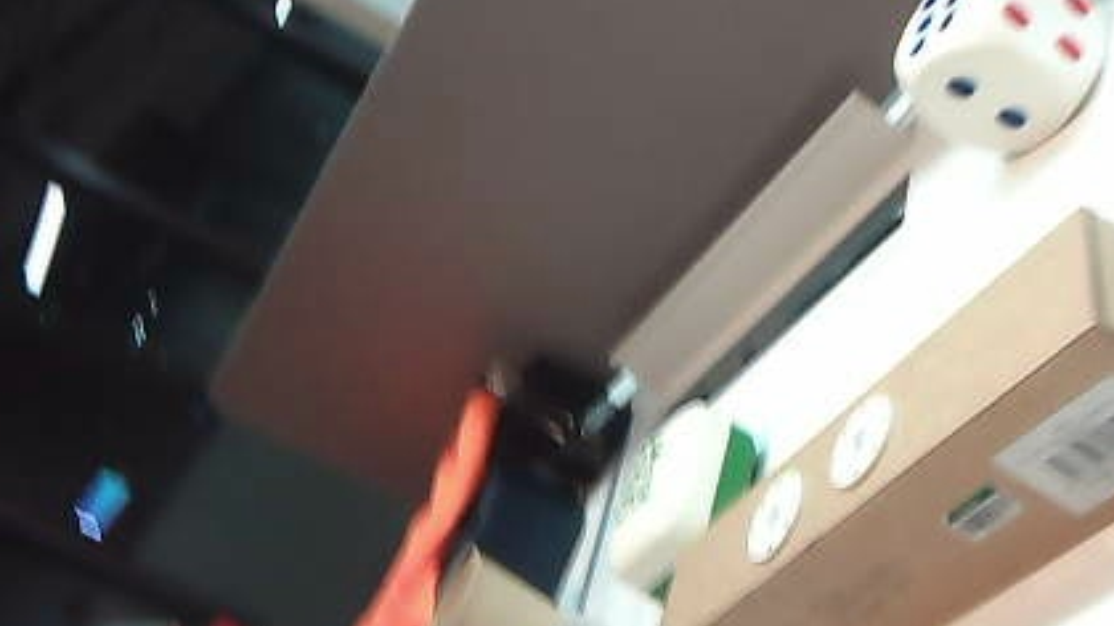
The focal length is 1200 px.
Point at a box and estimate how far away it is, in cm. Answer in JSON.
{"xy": [1091, 377], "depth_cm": 39.2}
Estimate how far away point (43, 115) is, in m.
3.946
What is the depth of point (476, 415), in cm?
109.1
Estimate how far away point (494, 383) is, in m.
1.122
